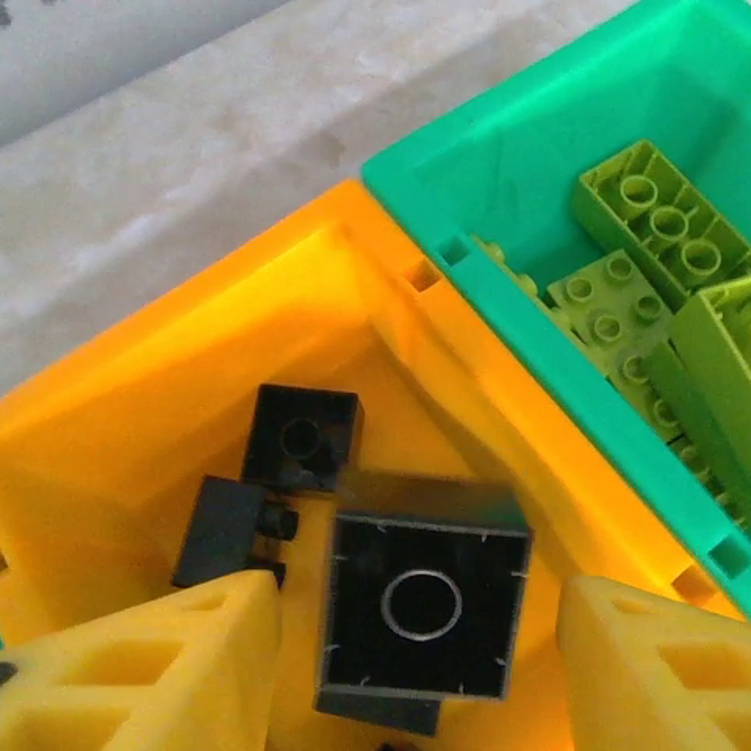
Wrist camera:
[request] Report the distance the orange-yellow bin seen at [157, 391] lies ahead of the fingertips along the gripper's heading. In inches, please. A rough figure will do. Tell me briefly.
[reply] The orange-yellow bin seen at [157, 391]: 3 inches.
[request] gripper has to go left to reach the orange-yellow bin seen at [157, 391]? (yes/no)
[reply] yes
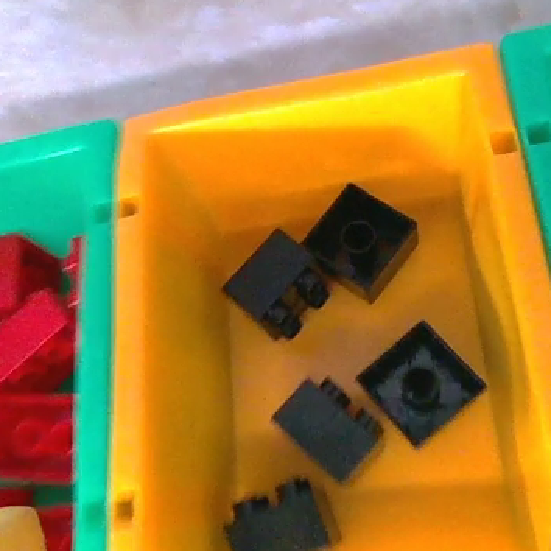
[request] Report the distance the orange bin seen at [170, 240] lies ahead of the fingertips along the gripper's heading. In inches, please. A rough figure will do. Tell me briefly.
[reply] The orange bin seen at [170, 240]: 5 inches.
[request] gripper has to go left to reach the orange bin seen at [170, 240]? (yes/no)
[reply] yes
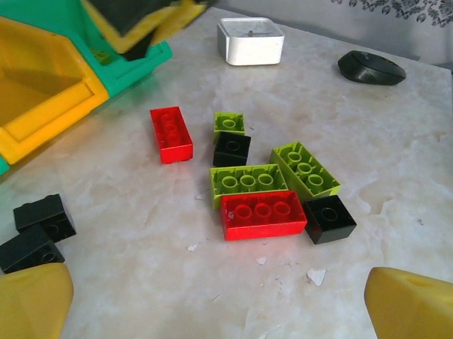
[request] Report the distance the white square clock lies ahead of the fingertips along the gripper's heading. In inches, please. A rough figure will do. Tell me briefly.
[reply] The white square clock: 15 inches.
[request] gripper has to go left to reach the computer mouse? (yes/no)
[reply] no
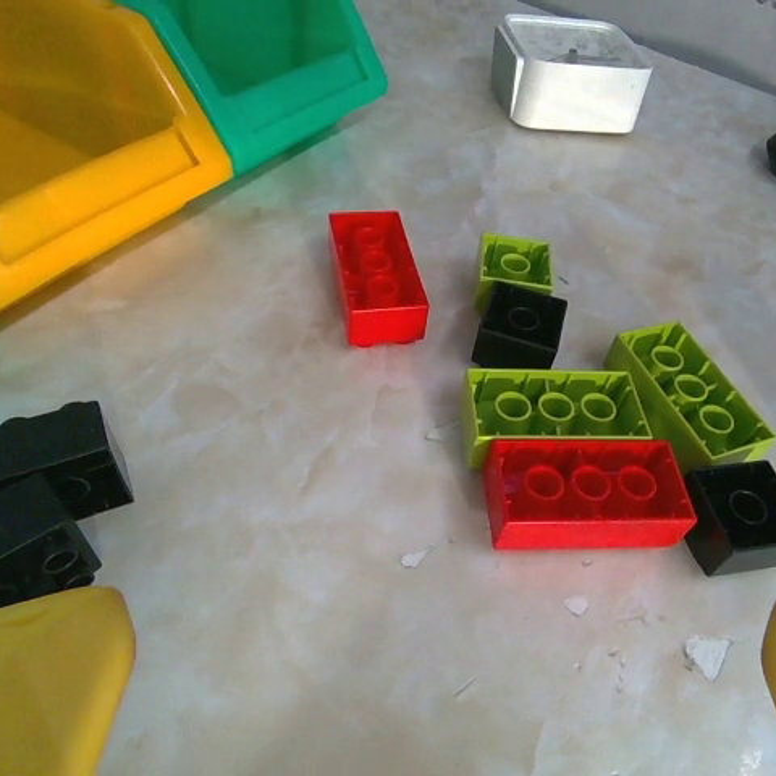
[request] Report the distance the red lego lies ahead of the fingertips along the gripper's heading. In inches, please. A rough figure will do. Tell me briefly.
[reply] The red lego: 4 inches.
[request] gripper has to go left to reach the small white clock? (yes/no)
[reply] no
